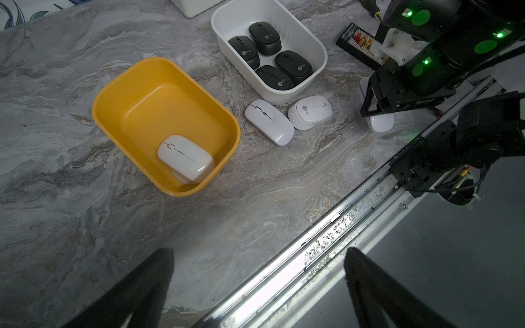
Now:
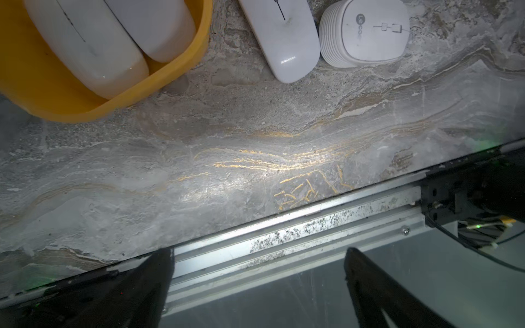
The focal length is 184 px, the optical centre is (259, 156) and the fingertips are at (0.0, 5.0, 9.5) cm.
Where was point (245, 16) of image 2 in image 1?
[253, 125]
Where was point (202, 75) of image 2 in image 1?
[240, 157]
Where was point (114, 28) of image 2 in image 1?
[199, 149]
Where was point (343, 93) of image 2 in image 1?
[315, 140]
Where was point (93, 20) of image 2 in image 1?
[189, 147]
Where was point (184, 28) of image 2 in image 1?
[229, 140]
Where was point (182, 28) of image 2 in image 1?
[228, 140]
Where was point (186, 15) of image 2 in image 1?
[228, 134]
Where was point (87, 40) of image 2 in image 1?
[189, 157]
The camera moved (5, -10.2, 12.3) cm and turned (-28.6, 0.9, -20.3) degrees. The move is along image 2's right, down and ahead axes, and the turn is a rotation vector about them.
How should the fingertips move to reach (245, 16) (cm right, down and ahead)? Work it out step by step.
Match in image 1: (253, 125)
Lens distortion: small, but non-square pixels can throw off triangulation
Depth: about 18.0 cm
Right of the camera: about -1.4 cm
Down from the camera: about -12.9 cm
Offset = (right, down, depth) - fingertips = (-1.4, -12.9, 18.0) - (0.0, 5.0, 9.5) = (-1.4, -17.9, 8.5) cm
Is that point where the fingertips would close? no
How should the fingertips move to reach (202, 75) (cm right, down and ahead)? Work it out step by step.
Match in image 1: (240, 157)
Lens distortion: small
With the camera's turn undone = (240, 157) rotated by (28.6, -0.9, 20.3) degrees = (253, 50)
Disparity in x = 253 - 202 = 51 px
Pixels from centre = 253 - 259 = -6 px
Depth = (focal length * move right - pixels from centre * move ahead) / disparity = (184 * 5 - (-6) * 12.3) / 51 = (920 - (-73.8)) / 51 = 993.8 / 51 = 19.5 cm
Right of the camera: about -6.0 cm
Down from the camera: about -8.1 cm
Offset = (right, down, depth) - fingertips = (-6.0, -8.1, 19.5) - (0.0, 5.0, 9.5) = (-6.0, -13.1, 10.0) cm
Is that point where the fingertips would close? no
